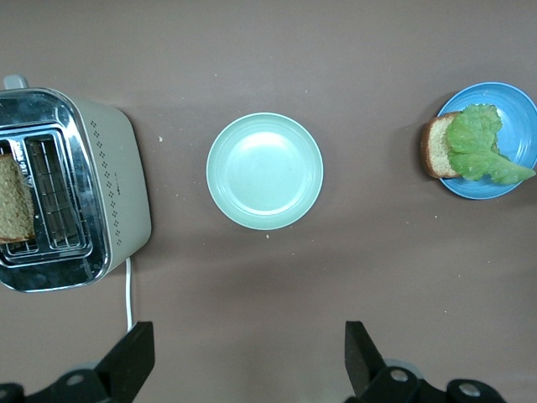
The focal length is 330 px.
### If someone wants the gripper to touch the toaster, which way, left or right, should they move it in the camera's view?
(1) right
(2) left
2

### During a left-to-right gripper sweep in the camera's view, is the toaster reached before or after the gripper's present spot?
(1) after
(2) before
2

